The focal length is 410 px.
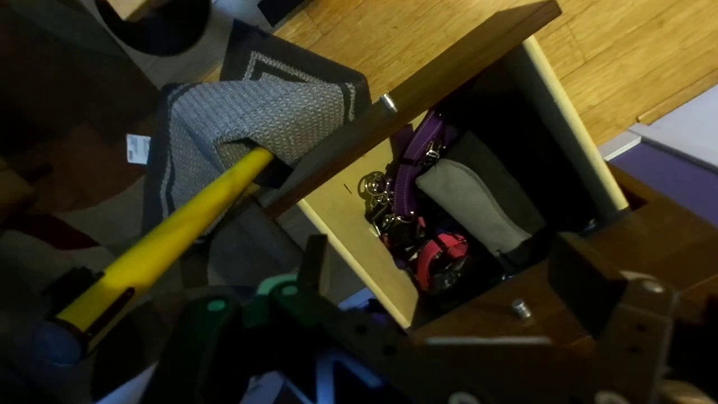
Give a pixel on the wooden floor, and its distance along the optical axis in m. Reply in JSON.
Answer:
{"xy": [606, 33], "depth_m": 1.215}

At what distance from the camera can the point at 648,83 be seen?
125.6 cm

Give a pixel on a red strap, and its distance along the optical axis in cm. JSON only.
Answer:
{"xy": [427, 264], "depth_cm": 58.6}

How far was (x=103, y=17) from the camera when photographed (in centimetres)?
131.7

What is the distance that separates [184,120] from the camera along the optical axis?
4.241 ft

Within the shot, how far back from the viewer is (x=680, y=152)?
3.435 feet

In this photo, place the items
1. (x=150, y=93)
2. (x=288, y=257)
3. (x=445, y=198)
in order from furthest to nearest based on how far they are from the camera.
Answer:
(x=288, y=257) → (x=150, y=93) → (x=445, y=198)

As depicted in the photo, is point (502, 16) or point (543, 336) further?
point (502, 16)

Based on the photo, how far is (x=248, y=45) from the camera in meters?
1.326

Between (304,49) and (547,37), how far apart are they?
742mm

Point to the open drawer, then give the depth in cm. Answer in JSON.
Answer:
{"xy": [359, 224], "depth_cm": 58.8}

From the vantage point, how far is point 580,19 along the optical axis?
120.6 centimetres

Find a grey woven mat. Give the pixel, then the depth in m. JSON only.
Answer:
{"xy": [268, 110], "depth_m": 1.182}

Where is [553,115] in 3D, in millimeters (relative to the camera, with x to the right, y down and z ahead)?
(212, -98, 455)

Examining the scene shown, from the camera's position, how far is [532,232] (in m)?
0.552

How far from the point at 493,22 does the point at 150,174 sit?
4.581 feet

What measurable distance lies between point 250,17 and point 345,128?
92.6 cm

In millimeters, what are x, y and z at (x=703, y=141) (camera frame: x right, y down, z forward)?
(891, -164, 1076)

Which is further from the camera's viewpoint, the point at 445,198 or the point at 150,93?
the point at 150,93

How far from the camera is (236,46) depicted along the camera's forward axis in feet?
4.369

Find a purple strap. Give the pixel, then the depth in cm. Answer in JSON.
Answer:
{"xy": [404, 194], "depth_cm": 57.2}

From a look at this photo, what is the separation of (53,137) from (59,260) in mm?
536
